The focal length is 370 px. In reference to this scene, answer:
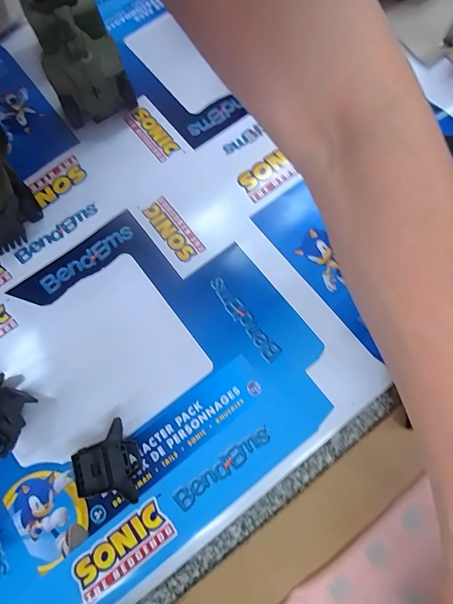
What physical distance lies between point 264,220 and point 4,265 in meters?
0.28

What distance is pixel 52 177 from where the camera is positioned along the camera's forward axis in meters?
0.41

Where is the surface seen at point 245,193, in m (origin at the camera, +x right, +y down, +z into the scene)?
(0.020, -0.119, 0.404)

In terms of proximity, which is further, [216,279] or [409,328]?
[216,279]

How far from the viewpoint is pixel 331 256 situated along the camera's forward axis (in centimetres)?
38.6

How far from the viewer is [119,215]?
399mm

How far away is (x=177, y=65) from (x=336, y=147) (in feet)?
1.21

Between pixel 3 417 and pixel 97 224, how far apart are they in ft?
0.69

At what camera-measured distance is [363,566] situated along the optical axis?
0.30 metres

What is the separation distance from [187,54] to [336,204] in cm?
36.8

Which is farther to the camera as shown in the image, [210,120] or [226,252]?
[210,120]

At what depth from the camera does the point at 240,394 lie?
1.155ft

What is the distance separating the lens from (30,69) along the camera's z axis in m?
0.45

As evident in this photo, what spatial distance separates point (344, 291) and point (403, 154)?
0.752 ft

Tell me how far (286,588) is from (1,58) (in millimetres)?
651

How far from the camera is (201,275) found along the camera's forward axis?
0.38m

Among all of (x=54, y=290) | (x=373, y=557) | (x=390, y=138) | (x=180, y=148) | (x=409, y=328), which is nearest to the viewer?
(x=390, y=138)

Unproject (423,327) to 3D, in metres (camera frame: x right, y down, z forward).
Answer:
(0.093, 0.012, 0.176)

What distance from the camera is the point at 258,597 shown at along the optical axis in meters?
0.30

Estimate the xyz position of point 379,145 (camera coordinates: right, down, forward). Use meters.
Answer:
(0.066, -0.068, 0.160)

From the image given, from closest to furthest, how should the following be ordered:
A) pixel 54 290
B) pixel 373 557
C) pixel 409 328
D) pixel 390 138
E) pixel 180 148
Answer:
pixel 390 138
pixel 409 328
pixel 373 557
pixel 54 290
pixel 180 148

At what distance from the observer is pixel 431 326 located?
0.17 m

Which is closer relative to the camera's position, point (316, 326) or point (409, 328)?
point (409, 328)
